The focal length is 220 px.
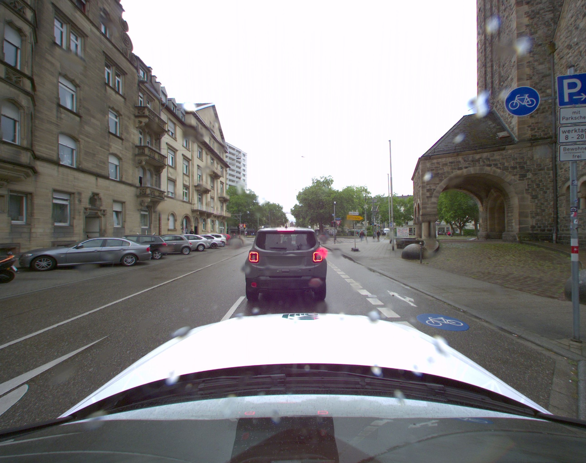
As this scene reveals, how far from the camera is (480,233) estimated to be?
66.3ft

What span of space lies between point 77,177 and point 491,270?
22917mm

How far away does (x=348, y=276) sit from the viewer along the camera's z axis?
766 cm

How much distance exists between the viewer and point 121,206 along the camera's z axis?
1839 cm

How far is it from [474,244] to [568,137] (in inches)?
540

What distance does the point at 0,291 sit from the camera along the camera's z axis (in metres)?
6.62

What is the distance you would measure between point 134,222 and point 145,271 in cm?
1303

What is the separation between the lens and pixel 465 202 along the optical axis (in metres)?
55.1

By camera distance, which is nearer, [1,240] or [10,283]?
[10,283]

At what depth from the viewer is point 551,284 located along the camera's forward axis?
560 cm

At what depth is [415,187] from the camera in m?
21.2

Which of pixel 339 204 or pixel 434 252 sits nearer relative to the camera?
pixel 434 252

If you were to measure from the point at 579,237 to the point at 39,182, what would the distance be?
29443mm

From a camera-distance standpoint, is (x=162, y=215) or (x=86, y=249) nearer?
(x=86, y=249)

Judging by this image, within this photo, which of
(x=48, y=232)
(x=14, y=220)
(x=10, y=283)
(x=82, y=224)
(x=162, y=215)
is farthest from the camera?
(x=162, y=215)

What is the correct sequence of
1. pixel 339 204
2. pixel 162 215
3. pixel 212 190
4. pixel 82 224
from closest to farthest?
pixel 82 224
pixel 162 215
pixel 212 190
pixel 339 204

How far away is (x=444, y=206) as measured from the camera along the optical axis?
60576 millimetres

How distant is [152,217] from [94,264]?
531 inches

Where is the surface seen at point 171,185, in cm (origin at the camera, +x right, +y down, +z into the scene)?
(-1494, -526, 2617)

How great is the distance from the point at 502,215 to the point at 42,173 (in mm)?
31653

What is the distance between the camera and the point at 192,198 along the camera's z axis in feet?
101

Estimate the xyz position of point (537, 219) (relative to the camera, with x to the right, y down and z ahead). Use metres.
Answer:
(14.95, -0.67, 13.66)

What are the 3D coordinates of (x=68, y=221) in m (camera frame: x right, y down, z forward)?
(-14.76, -0.56, 14.14)
